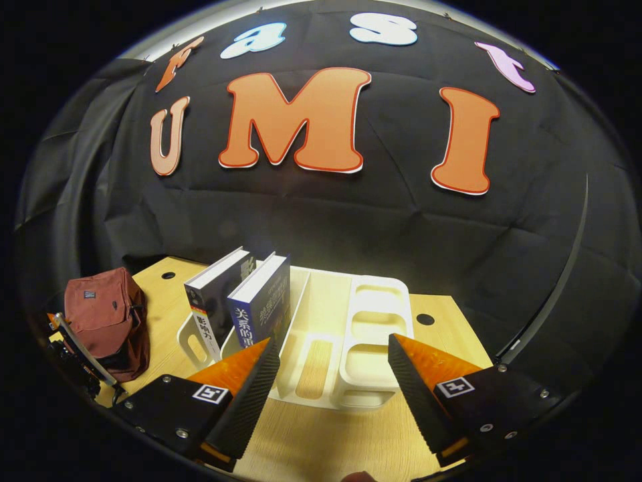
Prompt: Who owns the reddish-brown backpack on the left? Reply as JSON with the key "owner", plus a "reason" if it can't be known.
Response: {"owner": null, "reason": "The photo doesn't show who owns the backpack."}

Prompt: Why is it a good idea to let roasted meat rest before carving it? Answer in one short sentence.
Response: Resting helps the meat keep more of its juices when it is cut.

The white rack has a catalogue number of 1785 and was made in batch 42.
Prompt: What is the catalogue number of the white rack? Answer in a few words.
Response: Catalogue number 1785

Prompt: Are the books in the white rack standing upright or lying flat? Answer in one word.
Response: Upright

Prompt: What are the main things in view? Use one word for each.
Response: Books, rack, table, backpack, letters, curtain, gripper

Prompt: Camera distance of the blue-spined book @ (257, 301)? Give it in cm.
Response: 22.5 cm

